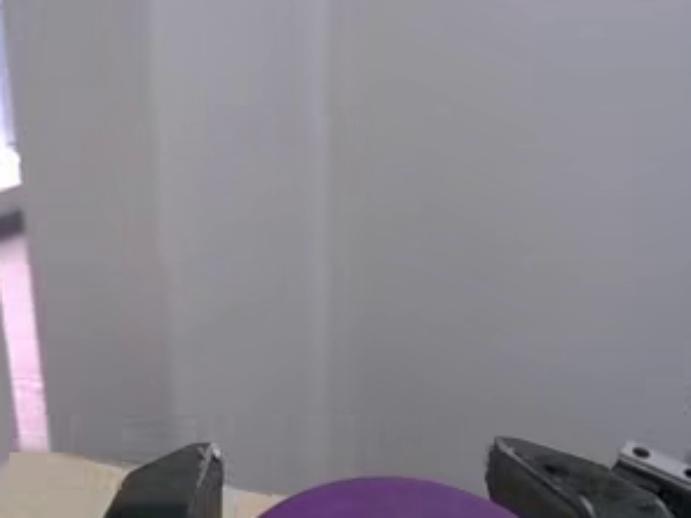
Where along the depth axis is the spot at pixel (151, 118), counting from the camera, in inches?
36.9 in
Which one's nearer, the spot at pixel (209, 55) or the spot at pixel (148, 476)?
The spot at pixel (148, 476)
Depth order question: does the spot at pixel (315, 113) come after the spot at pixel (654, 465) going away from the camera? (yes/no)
Yes
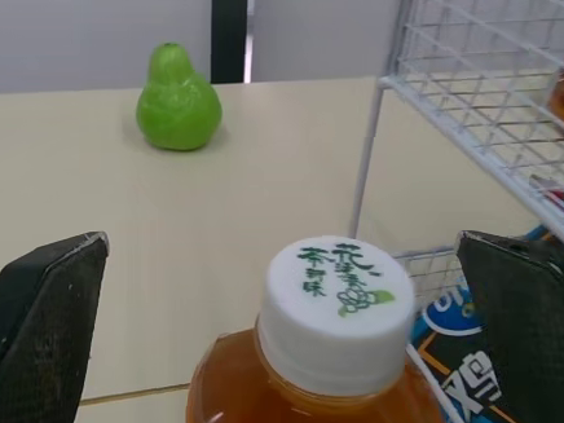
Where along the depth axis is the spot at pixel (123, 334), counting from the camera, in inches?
10.7 in
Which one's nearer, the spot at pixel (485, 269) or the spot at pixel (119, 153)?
The spot at pixel (485, 269)
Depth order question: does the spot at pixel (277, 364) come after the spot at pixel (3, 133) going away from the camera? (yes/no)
No
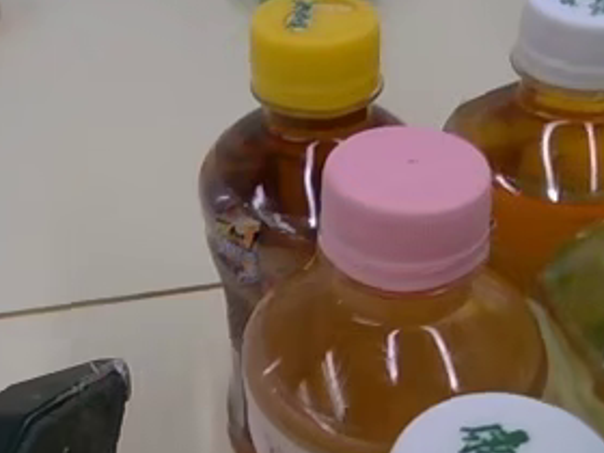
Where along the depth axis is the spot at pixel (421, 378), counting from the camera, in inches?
6.2 in
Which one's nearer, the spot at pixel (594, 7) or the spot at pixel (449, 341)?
The spot at pixel (449, 341)
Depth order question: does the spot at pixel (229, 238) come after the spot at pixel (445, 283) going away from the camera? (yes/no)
Yes
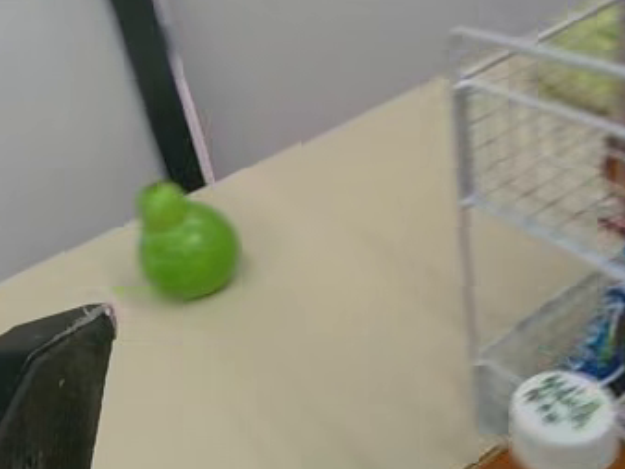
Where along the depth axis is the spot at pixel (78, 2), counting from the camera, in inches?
28.5 in
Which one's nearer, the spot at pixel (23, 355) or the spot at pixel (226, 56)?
The spot at pixel (23, 355)
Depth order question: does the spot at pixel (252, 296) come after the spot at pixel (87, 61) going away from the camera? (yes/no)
No
